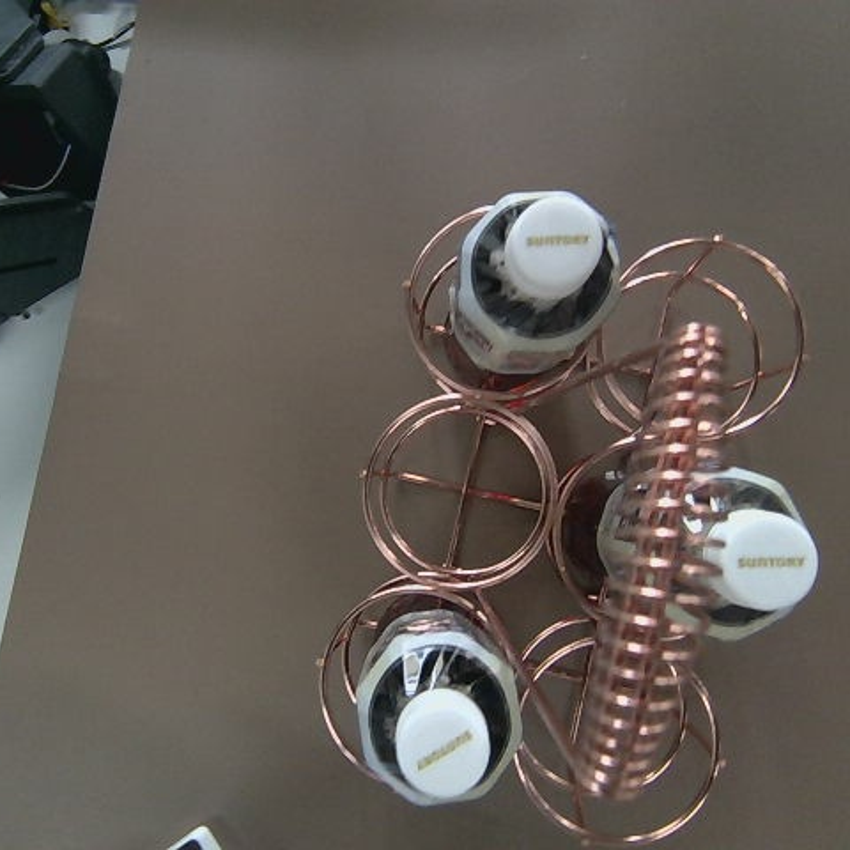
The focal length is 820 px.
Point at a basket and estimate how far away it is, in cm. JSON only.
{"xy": [466, 503], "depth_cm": 48.2}
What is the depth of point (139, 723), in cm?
50.5
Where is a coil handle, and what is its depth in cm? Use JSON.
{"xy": [661, 532], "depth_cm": 22.7}
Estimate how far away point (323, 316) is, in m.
0.50
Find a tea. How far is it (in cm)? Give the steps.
Pixel: (494, 307)
Opposite edges: (454, 282), (617, 282)
Size in pixels = 617 - 454 = 163 px
True size ~ 5.9 cm
Distance from the camera = focal length * true size / size in pixels = 820 * 5.9 / 163 = 29.7 cm
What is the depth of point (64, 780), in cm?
51.0
